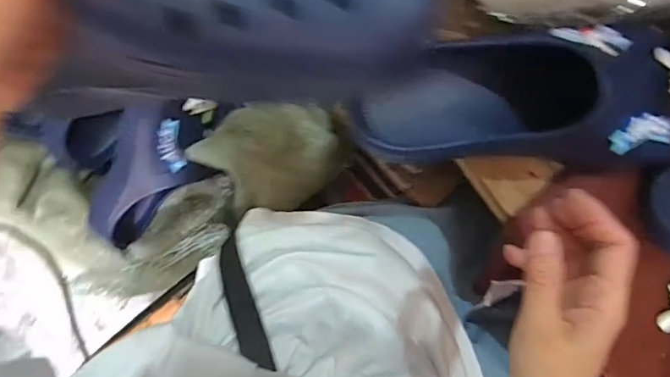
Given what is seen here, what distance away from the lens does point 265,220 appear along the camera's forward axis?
1.802 feet

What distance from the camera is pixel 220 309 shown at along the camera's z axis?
17.27 inches

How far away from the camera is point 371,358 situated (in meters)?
0.432

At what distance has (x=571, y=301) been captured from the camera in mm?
292

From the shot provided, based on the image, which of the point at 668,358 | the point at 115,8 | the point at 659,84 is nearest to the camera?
the point at 115,8

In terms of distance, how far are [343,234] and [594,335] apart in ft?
0.968

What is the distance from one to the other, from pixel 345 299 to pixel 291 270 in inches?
2.30

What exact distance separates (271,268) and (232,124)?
19.3 centimetres

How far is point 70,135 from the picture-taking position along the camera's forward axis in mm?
706

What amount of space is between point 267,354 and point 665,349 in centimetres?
35.0

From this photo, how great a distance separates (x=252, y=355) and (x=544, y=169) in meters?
0.294

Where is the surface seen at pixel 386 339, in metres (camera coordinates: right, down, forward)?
(0.048, 0.141, 0.460)

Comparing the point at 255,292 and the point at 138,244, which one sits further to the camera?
the point at 138,244

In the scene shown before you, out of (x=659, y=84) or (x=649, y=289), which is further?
(x=649, y=289)

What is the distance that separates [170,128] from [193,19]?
16.82 inches

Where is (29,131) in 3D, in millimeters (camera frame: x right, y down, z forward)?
(-423, -78, 716)

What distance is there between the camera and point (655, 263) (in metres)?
0.440

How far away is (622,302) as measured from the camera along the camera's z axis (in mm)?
275

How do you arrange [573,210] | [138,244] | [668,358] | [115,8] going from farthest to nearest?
[138,244], [668,358], [573,210], [115,8]

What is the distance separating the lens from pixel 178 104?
65.4cm

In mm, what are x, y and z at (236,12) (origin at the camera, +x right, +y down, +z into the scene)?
(-47, -84, 246)

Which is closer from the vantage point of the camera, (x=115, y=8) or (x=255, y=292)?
(x=115, y=8)

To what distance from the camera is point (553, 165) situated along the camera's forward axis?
0.427m
